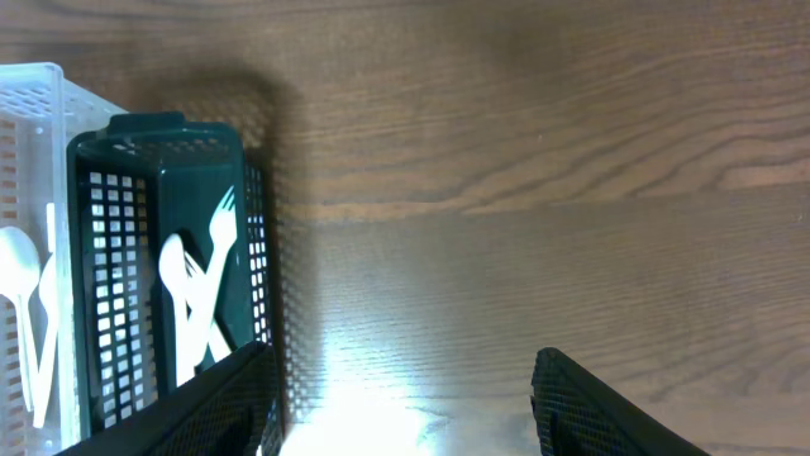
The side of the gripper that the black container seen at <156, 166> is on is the left.
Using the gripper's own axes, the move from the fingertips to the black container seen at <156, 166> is 21.7 centimetres left, 3.0 centimetres down and 27.4 centimetres forward.
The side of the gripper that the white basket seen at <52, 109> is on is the left.
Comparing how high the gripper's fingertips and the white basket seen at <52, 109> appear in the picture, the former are lower.
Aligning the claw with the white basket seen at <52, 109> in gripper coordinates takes 24.8 centimetres left and 2.7 centimetres up.
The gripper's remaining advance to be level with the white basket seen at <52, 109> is 22.2 centimetres.
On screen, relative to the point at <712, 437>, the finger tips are higher.
